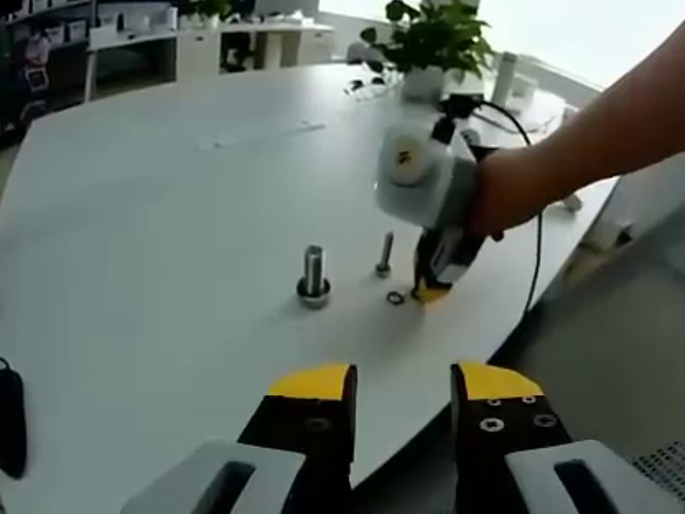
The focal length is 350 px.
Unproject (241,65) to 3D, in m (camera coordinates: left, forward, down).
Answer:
(1.388, 3.848, -2.365)

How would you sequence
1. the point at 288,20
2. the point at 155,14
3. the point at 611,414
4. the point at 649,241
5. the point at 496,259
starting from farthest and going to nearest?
the point at 288,20
the point at 155,14
the point at 496,259
the point at 649,241
the point at 611,414

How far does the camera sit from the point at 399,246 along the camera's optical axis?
458mm

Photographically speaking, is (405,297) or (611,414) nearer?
(611,414)

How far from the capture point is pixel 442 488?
0.769 feet

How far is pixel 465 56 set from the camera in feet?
2.989

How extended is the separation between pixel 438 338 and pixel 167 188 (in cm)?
46.0

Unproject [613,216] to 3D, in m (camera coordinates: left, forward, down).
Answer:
(-1.828, 1.843, -0.222)

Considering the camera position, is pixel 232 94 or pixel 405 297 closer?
pixel 405 297

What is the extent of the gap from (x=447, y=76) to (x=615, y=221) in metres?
1.778

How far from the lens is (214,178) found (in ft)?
1.799

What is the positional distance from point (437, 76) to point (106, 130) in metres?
0.977

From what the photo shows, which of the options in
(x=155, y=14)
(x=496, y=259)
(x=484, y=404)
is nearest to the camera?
(x=484, y=404)

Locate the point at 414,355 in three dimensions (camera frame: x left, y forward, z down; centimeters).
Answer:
(-6.8, 33.2, 9.8)

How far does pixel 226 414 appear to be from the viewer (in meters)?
0.269

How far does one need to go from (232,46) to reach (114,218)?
4.141 meters

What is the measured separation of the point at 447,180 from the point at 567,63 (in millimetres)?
2649

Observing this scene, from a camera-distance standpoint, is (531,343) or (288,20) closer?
(531,343)

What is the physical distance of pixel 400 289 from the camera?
399 mm

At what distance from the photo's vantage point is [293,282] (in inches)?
15.50

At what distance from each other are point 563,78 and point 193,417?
2793 millimetres

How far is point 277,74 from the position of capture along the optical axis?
3.731 feet

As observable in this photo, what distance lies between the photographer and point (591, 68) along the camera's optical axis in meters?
1.764
